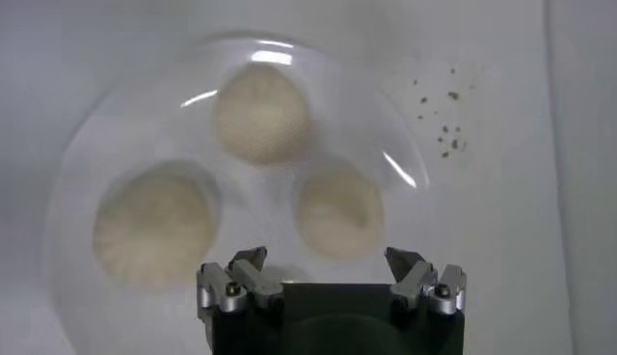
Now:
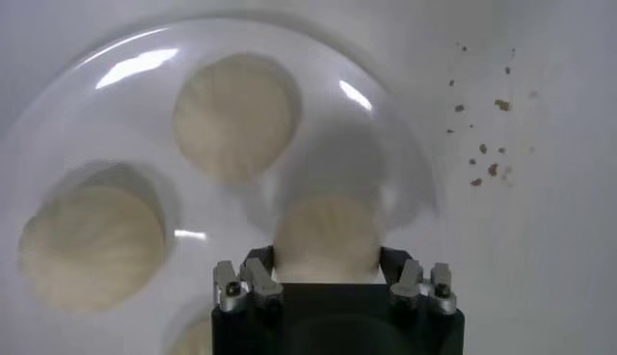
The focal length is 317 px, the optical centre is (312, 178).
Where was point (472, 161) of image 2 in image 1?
[440, 139]
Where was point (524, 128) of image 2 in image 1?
[472, 112]
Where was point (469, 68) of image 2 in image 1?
[427, 70]
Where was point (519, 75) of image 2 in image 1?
[462, 73]
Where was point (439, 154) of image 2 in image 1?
[414, 136]
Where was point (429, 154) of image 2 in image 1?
[407, 136]
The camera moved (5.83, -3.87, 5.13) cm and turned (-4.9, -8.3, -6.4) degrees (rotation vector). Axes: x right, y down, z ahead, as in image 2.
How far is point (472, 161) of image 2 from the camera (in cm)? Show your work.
Same point in image 1: (440, 139)
Lens distortion: small
Corrected for the turn = (440, 139) rotated by (4.9, 8.3, 6.4) degrees = (505, 126)
Shift in y = 126 - 161 = -35 px
Pixels from centre = 126 - 178 = -52 px
Depth = (focal length * move down - pixels from centre * move ahead) / shift = (317 * (-3.87) - (-52) * 5.13) / (-35) = (-1226.79 - (-266.76)) / (-35) = -960.03 / (-35) = 27.4 cm
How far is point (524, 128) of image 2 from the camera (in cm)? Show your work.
Same point in image 1: (472, 112)
Lens distortion: small
Corrected for the turn = (472, 112) rotated by (4.9, 8.3, 6.4) degrees = (548, 99)
Shift in y = 99 - 128 = -29 px
Pixels from centre = 99 - 178 = -79 px
Depth = (focal length * move down - pixels from centre * move ahead) / shift = (317 * (-3.87) - (-79) * 5.13) / (-29) = (-1226.79 - (-405.27)) / (-29) = -821.52 / (-29) = 28.3 cm
